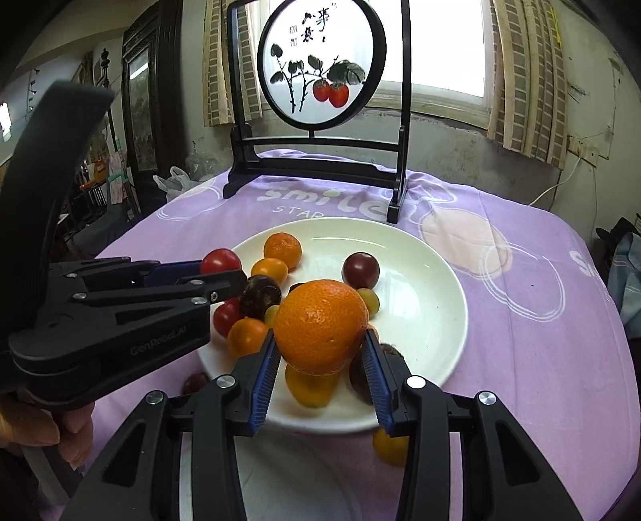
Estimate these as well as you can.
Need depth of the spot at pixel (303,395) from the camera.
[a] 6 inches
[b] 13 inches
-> a
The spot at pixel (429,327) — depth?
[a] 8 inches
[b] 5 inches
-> a
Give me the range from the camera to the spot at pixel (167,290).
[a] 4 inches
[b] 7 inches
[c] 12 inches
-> a
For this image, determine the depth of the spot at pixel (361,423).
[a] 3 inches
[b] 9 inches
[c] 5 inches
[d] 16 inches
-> c
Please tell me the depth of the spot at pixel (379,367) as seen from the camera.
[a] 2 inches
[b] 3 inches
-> b
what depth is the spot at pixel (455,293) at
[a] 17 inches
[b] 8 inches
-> b
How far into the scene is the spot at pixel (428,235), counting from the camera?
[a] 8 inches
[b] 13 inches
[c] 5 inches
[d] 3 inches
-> b
